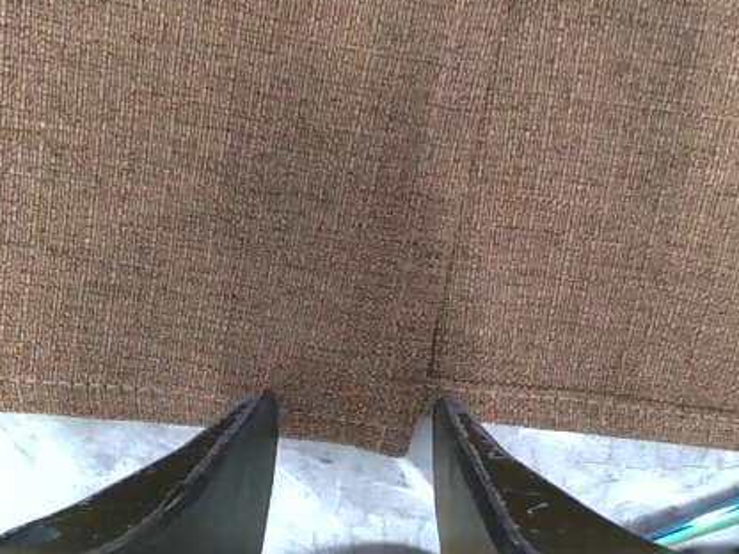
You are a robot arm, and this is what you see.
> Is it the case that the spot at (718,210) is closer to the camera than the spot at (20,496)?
Yes
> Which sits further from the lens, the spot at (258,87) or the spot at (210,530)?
The spot at (258,87)
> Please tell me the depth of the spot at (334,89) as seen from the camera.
About 13.7 cm
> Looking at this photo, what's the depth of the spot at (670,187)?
About 14.1 cm
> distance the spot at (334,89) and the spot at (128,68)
About 3.9 cm
